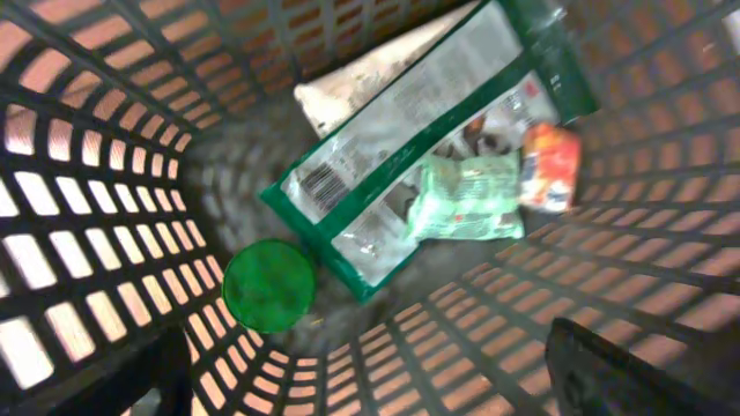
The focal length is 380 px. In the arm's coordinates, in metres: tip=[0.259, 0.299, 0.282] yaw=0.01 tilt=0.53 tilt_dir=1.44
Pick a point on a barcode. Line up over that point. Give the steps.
Barcode: at (323, 183)
Where the gripper would land: (346, 264)
Gap right in the picture ≈ -0.022 m
Gap up in the picture ≈ 0.072 m
Picture right, in the arm's axes = (cos(yaw), sin(yaw)) = (cos(0.01), sin(0.01)) = (1.000, 0.010)
Picture up, in the arm's axes = (-sin(yaw), cos(yaw)) = (-0.010, 1.000)
Move = gap right × picture right + gap up × picture up = -0.022 × (1.000, 0.010) + 0.072 × (-0.010, 1.000) = (-0.023, 0.072) m
New position = tip + move = (0.259, 0.299) + (-0.023, 0.072) = (0.236, 0.371) m
Length of the move = √((-0.023)² + 0.072²) = 0.076 m
Already lined up (within 0.02 m)? 0.076 ≥ 0.02, so no
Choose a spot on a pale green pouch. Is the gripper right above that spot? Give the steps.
Pale green pouch: at (468, 198)
Where the gripper would land: (346, 264)
Gap right in the picture ≈ 0.103 m
Gap up in the picture ≈ 0.059 m
Picture right, in the arm's axes = (cos(yaw), sin(yaw)) = (cos(0.01), sin(0.01)) = (1.000, 0.010)
Picture up, in the arm's axes = (-sin(yaw), cos(yaw)) = (-0.010, 1.000)
Move = gap right × picture right + gap up × picture up = 0.103 × (1.000, 0.010) + 0.059 × (-0.010, 1.000) = (0.102, 0.060) m
New position = tip + move = (0.259, 0.299) + (0.102, 0.060) = (0.361, 0.359) m
Length of the move = √(0.102² + 0.060²) = 0.118 m
Lined up (within 0.02 m)? 0.118 ≥ 0.02, so no
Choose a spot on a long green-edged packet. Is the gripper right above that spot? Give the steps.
Long green-edged packet: at (428, 139)
Where the gripper would land: (346, 264)
Gap right in the picture ≈ 0.071 m
Gap up in the picture ≈ 0.114 m
Picture right, in the arm's axes = (cos(yaw), sin(yaw)) = (cos(0.01), sin(0.01)) = (1.000, 0.010)
Picture up, in the arm's axes = (-sin(yaw), cos(yaw)) = (-0.010, 1.000)
Move = gap right × picture right + gap up × picture up = 0.071 × (1.000, 0.010) + 0.114 × (-0.010, 1.000) = (0.070, 0.115) m
New position = tip + move = (0.259, 0.299) + (0.070, 0.115) = (0.329, 0.414) m
Length of the move = √(0.070² + 0.115²) = 0.135 m
Lined up (within 0.02 m)? 0.135 ≥ 0.02, so no
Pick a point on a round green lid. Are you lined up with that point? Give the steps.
Round green lid: at (268, 284)
Where the gripper would land: (346, 264)
Gap right in the picture ≈ -0.057 m
Gap up in the picture ≈ -0.009 m
Picture right, in the arm's axes = (cos(yaw), sin(yaw)) = (cos(0.01), sin(0.01)) = (1.000, 0.010)
Picture up, in the arm's axes = (-sin(yaw), cos(yaw)) = (-0.010, 1.000)
Move = gap right × picture right + gap up × picture up = -0.057 × (1.000, 0.010) + (-0.009) × (-0.010, 1.000) = (-0.057, -0.010) m
New position = tip + move = (0.259, 0.299) + (-0.057, -0.010) = (0.202, 0.289) m
Length of the move = √((-0.057)² + (-0.010)²) = 0.058 m
Lined up (within 0.02 m)? 0.058 ≥ 0.02, so no
